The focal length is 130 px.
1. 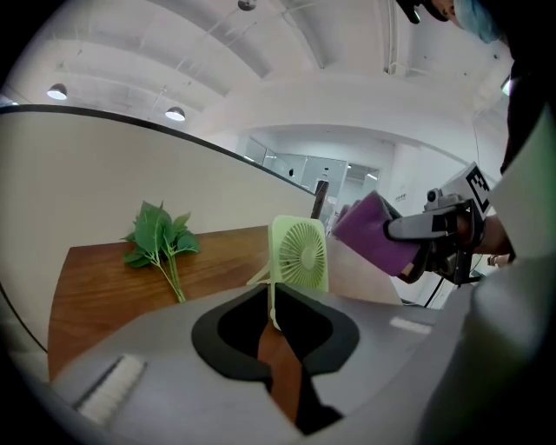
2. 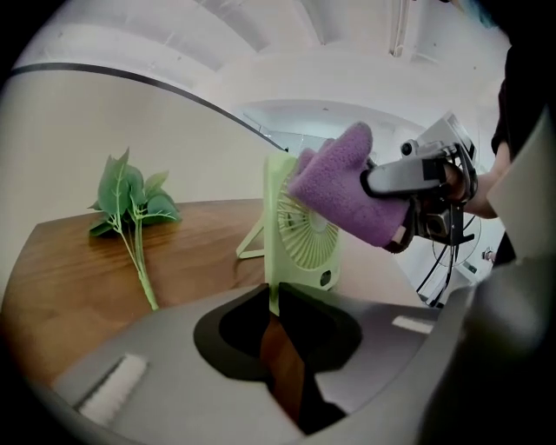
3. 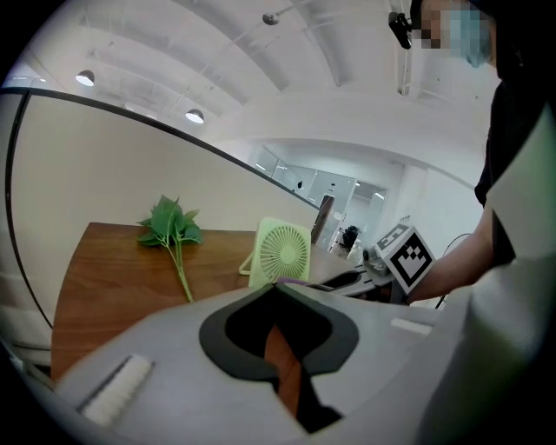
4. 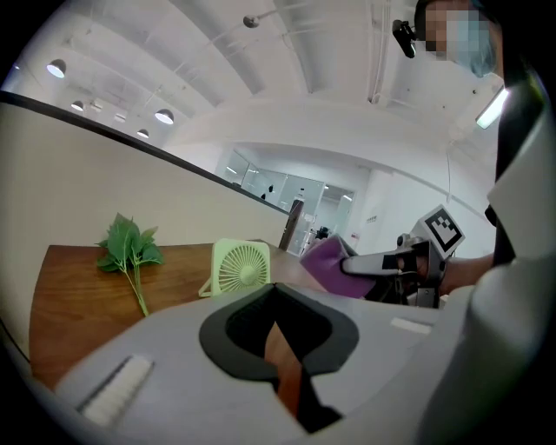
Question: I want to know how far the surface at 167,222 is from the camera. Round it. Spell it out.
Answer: Thirteen inches

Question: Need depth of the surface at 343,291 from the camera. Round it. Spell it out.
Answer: Six inches

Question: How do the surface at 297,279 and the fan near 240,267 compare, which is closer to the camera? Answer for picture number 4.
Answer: The fan near 240,267

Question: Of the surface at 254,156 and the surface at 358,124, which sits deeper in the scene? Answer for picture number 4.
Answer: The surface at 254,156

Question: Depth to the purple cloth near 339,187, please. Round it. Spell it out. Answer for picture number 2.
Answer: Three inches

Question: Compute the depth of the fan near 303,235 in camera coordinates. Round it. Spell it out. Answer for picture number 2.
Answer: Five inches

